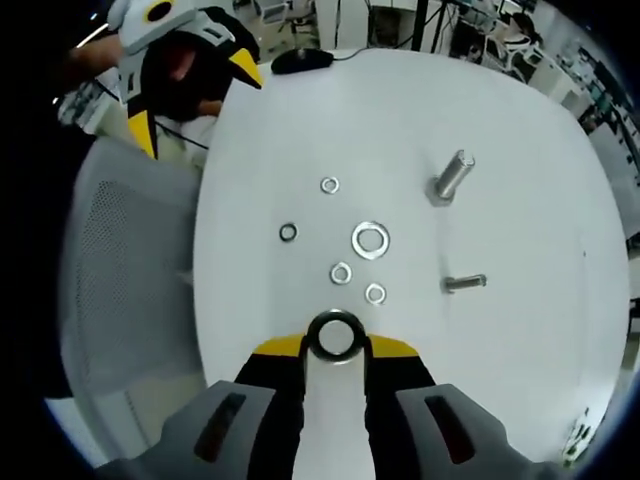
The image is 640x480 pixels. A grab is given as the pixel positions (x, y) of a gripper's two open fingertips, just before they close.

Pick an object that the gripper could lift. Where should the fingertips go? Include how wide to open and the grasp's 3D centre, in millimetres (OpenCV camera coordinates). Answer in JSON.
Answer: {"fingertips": [[427, 155], [472, 203]], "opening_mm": 60, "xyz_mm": [109, -59, 159]}

